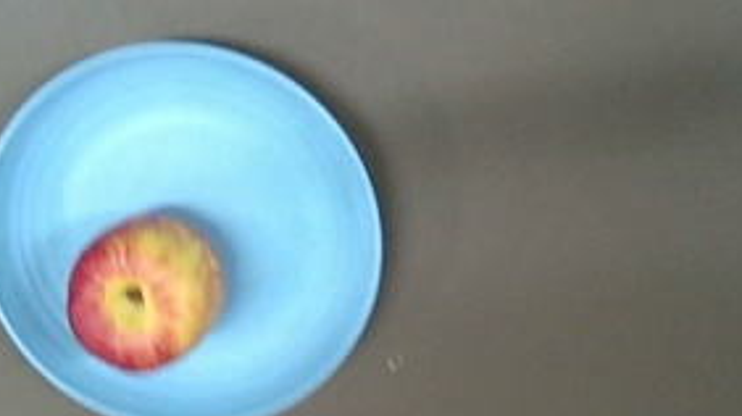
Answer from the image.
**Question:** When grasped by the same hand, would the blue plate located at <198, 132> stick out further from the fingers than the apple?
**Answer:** yes

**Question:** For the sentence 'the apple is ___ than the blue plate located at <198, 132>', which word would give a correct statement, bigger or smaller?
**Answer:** smaller

